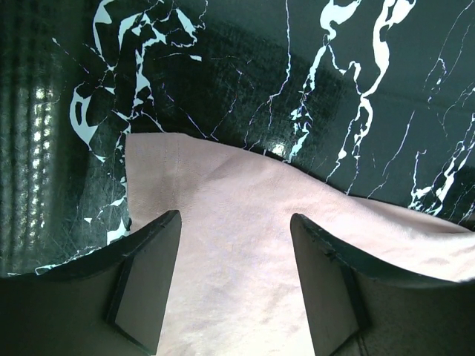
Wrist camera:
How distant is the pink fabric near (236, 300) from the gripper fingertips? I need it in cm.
11.5

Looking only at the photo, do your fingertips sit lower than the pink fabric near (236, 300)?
no

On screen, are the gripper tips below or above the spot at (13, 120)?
below

